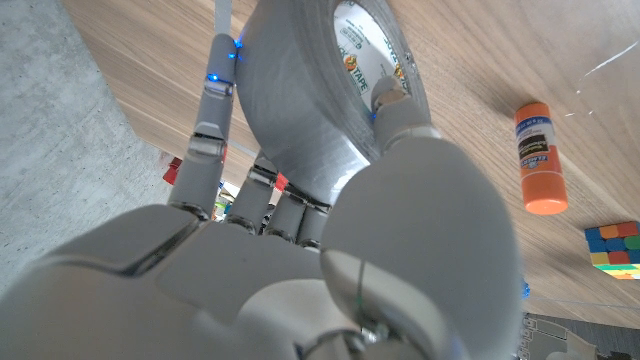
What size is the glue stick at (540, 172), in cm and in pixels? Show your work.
Real size ≈ 10.6 cm
Edges: (528, 105), (548, 214)
Apparent size = √((548 - 528)² + (214 - 105)²) = 111 px
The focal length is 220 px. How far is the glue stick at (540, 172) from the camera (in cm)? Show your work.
Depth = focal length · real size / apparent size = 220 · 10.6 / 111 = 21.0 cm
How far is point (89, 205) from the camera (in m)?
0.579
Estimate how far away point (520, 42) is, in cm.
19.0
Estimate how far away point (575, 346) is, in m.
0.417
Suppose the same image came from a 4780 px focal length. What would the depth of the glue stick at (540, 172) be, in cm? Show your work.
Depth = focal length · real size / apparent size = 4780 · 10.6 / 111 = 456.5 cm
